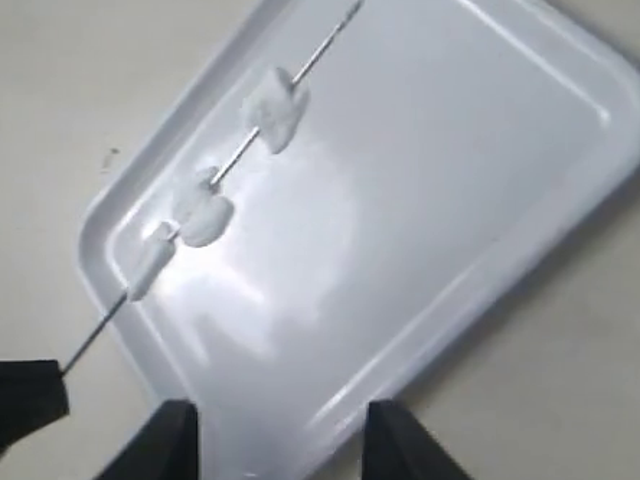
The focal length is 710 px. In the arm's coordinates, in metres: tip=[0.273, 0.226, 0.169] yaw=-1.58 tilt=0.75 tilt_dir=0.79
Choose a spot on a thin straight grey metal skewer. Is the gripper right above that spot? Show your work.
Thin straight grey metal skewer: at (325, 46)
Going straight down, the gripper lands at: (541, 405)
Offset right in the image ≈ -0.096 m
Offset up in the image ≈ 0.166 m
Image right, in the arm's axes = (cos(yaw), sin(yaw)) = (cos(-1.58), sin(-1.58)) = (-0.009, -1.000)
Image up, in the arm's axes = (-sin(yaw), cos(yaw)) = (1.000, -0.009)
Move = offset right × image right + offset up × image up = -0.096 × (-0.009, -1.000) + 0.166 × (1.000, -0.009) = (0.167, 0.095) m
Goal = tip + move = (0.273, 0.226) + (0.167, 0.095) = (0.440, 0.321) m
Distance to move = √(0.167² + 0.095²) = 0.192 m
Lined up (within 0.02 m)? 0.192 ≥ 0.02, so no
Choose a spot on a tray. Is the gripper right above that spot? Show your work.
Tray: at (472, 123)
Going straight down, the gripper lands at: (541, 405)
Offset right in the image ≈ -0.024 m
Offset up in the image ≈ 0.116 m
Image right, in the arm's axes = (cos(yaw), sin(yaw)) = (cos(-1.58), sin(-1.58)) = (-0.009, -1.000)
Image up, in the arm's axes = (-sin(yaw), cos(yaw)) = (1.000, -0.009)
Move = offset right × image right + offset up × image up = -0.024 × (-0.009, -1.000) + 0.116 × (1.000, -0.009) = (0.116, 0.023) m
Goal = tip + move = (0.273, 0.226) + (0.116, 0.023) = (0.389, 0.249) m
Distance to move = √(0.116² + 0.023²) = 0.118 m
Lined up (within 0.02 m)? 0.118 ≥ 0.02, so no
